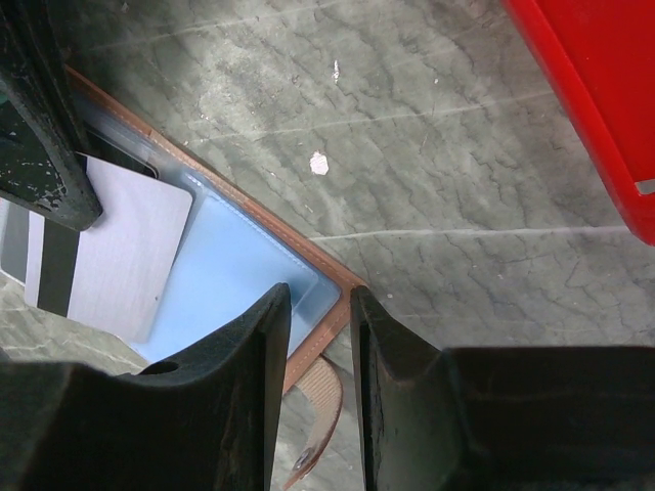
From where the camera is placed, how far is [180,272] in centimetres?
16.4

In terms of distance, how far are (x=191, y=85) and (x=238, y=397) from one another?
0.369ft

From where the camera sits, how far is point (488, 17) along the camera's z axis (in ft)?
0.36

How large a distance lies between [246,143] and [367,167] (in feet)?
0.15

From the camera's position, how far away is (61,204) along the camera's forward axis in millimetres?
137

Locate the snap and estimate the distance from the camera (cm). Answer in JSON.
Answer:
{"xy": [322, 407], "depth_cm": 17.7}

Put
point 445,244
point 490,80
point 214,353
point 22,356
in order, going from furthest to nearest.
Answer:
point 22,356 → point 445,244 → point 490,80 → point 214,353

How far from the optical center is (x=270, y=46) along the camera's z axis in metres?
0.13

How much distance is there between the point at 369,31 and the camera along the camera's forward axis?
4.69 inches

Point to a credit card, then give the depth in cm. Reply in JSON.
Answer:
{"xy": [111, 246], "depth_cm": 15.6}

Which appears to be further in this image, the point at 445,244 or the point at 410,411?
the point at 445,244

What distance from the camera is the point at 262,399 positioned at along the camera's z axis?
0.09 m

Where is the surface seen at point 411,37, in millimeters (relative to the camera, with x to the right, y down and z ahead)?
(22, -60, 117)

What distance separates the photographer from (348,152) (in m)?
0.14

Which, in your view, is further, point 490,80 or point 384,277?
point 384,277

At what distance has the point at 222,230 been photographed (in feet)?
0.51

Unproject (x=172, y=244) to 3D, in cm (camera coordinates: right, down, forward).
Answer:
(-6.4, 0.1, 15.7)

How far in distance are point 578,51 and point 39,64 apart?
0.460 feet

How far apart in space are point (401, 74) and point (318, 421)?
5.85 inches
